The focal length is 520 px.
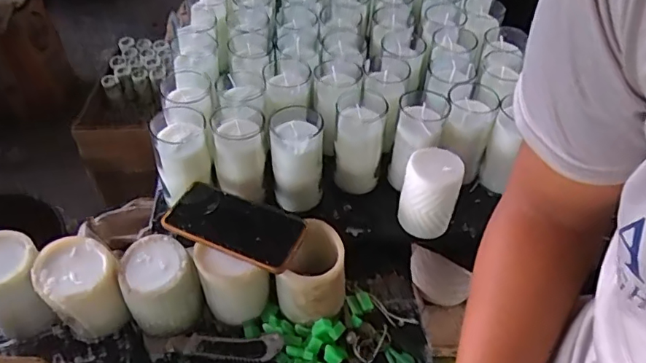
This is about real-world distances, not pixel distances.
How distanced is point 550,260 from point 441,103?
12.50 inches

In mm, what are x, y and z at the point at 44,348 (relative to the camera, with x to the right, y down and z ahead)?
(-331, 199, 620)

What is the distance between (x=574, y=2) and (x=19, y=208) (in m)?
1.30

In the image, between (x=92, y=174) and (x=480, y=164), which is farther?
(x=92, y=174)

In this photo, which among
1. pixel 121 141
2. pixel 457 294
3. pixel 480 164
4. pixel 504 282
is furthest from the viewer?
pixel 121 141

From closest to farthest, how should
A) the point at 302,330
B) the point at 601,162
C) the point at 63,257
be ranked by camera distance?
the point at 601,162 < the point at 63,257 < the point at 302,330

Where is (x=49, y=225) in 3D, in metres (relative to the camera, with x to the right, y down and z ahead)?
(-0.678, 0.109, 1.288)

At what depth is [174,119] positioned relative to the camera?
0.64m

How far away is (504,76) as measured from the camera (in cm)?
73.3

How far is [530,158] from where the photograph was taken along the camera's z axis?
17.27 inches

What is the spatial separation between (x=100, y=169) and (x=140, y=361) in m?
0.89

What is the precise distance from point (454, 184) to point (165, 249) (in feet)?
1.14

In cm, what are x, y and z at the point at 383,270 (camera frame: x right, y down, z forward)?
(8.4, 12.2, 71.8)

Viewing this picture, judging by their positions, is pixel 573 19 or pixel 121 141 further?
pixel 121 141

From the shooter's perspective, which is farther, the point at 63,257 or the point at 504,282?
the point at 63,257

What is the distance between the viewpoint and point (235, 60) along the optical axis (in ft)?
2.48

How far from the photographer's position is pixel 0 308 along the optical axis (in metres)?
0.59

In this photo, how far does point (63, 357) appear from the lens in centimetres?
61.7

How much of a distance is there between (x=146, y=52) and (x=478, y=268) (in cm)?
132.0

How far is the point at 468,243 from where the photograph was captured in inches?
29.30

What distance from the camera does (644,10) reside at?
9.56 inches

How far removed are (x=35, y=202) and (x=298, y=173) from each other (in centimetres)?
89.3

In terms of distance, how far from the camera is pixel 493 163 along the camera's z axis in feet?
2.37
